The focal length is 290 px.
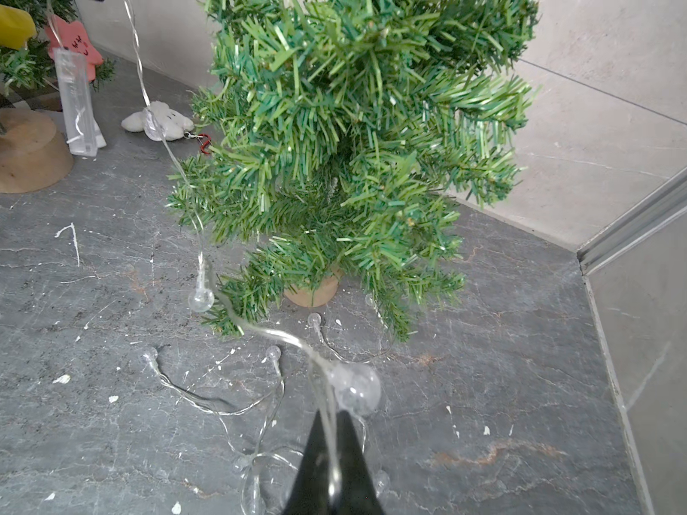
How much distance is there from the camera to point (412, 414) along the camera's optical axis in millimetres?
331

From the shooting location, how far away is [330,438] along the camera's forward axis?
0.08 meters

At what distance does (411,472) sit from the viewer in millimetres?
298

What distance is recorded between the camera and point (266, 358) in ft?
1.07

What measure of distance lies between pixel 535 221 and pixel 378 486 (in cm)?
54.2

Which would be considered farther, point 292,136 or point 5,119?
point 5,119

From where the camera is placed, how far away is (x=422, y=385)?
0.35 m

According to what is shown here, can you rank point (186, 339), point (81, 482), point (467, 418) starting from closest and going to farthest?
point (81, 482), point (186, 339), point (467, 418)

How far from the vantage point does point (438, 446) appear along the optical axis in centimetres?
31.9

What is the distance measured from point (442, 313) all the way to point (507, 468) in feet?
0.58

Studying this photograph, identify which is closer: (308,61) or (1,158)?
(308,61)

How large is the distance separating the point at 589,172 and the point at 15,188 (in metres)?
0.86

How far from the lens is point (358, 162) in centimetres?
17.5

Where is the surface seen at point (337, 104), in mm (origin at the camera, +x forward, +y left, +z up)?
(145, 4, 71)

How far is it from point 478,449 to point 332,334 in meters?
0.20

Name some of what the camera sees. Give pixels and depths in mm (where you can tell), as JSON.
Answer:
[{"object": "string light", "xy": [201, 299]}, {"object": "floor", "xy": [52, 424], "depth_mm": 252}]

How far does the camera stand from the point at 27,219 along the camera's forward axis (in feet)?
1.16

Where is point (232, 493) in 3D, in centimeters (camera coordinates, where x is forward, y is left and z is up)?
(25.5, 10.0, -19.7)
